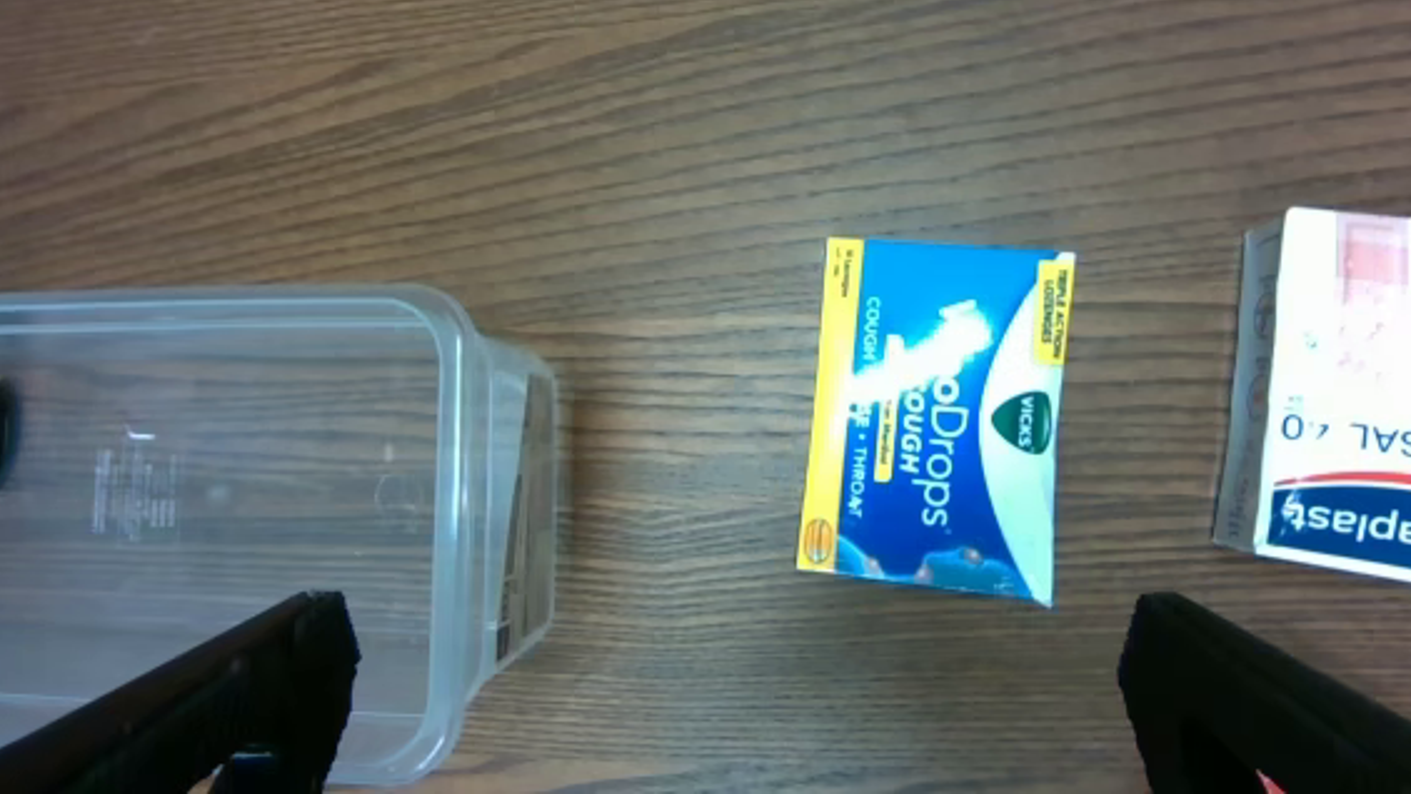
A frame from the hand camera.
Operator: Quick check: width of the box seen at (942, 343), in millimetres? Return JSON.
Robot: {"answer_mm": 77}
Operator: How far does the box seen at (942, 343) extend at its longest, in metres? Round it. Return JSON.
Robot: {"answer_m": 0.11}
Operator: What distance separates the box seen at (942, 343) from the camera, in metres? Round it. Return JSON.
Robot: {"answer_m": 0.26}
